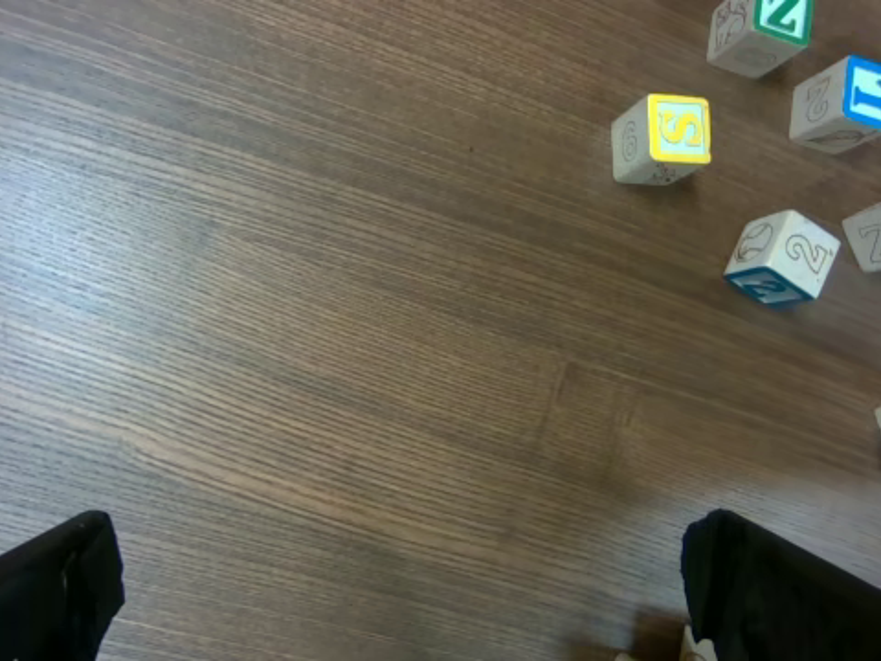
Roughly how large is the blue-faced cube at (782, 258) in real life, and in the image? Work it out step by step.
Actual size ~ 4.2 cm
Edge pixels: (761, 302), (803, 216)
Size in the image = sqrt((803 - 761)**2 + (302 - 216)**2) = 96 px
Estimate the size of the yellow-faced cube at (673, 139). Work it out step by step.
Actual size ~ 4.0 cm
Edge pixels: (613, 139), (709, 139)
Size in the image = 709 - 613 = 96 px
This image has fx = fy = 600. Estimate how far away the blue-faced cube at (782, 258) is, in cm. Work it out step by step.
Distance from the camera = focal length * actual size / size in the image = 600 * 4.2 / 96 = 26.2 cm
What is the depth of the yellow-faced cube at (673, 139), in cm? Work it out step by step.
Distance from the camera = focal length * actual size / size in the image = 600 * 4.0 / 96 = 25.0 cm
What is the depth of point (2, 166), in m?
0.232
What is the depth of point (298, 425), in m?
0.244
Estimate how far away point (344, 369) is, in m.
0.249
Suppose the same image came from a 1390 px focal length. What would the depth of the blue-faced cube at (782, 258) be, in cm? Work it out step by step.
Distance from the camera = focal length * actual size / size in the image = 1390 * 4.2 / 96 = 60.8 cm
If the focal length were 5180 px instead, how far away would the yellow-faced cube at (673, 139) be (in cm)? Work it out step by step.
Distance from the camera = focal length * actual size / size in the image = 5180 * 4.0 / 96 = 215.8 cm
